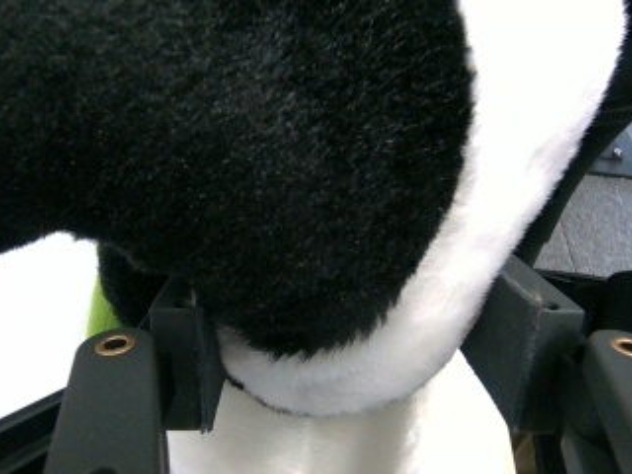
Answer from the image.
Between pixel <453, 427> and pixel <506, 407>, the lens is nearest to pixel <506, 407>.
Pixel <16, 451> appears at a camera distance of 63 mm.
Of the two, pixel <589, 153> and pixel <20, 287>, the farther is pixel <589, 153>.
